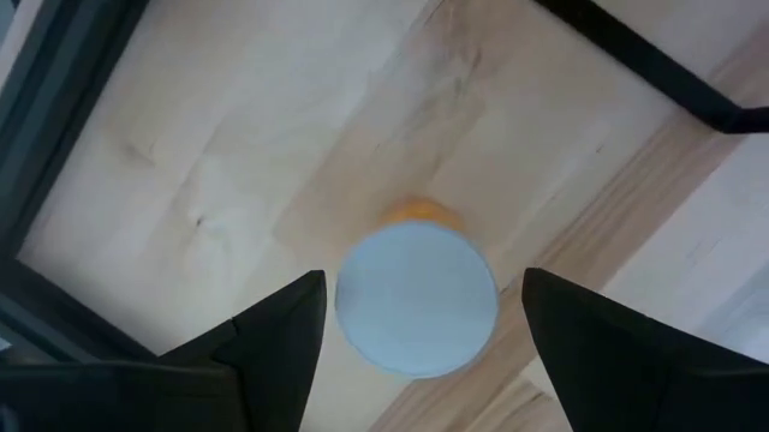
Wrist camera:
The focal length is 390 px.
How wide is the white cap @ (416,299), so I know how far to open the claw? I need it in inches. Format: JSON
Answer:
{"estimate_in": 1.8}
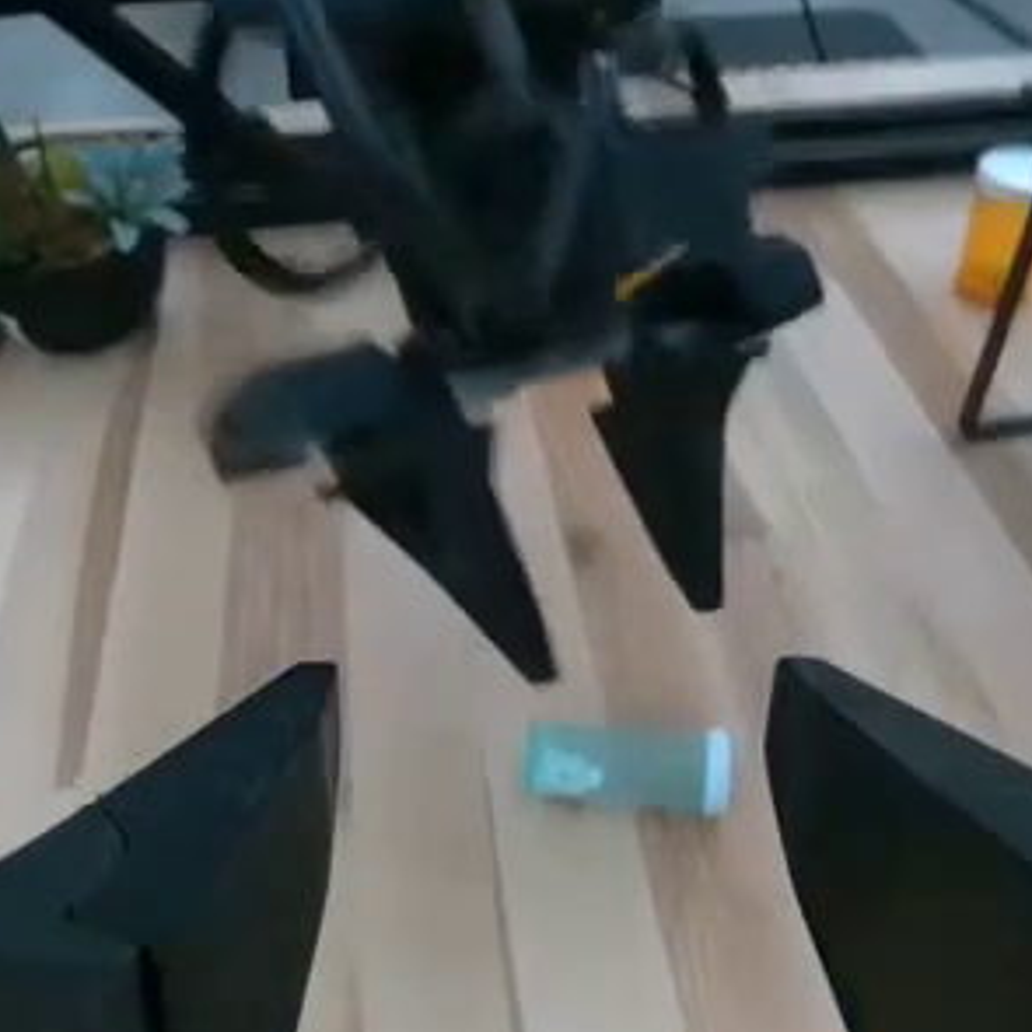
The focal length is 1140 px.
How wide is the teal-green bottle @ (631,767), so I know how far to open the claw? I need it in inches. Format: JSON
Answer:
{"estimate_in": 1.0}
